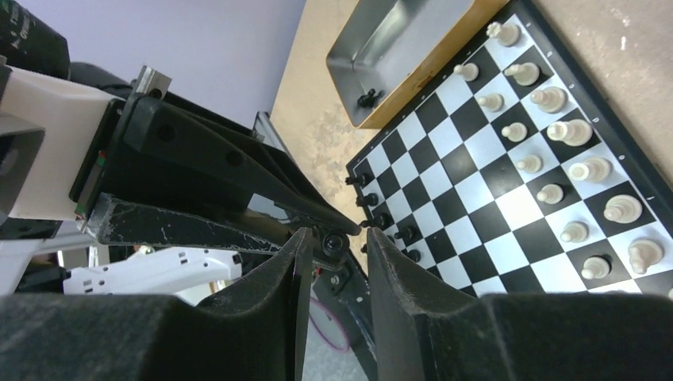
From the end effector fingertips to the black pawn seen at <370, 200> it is twenty-nine centimetres.
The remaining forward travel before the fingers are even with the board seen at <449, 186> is fifteen centimetres.
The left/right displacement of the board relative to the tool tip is eleven centimetres to the right.
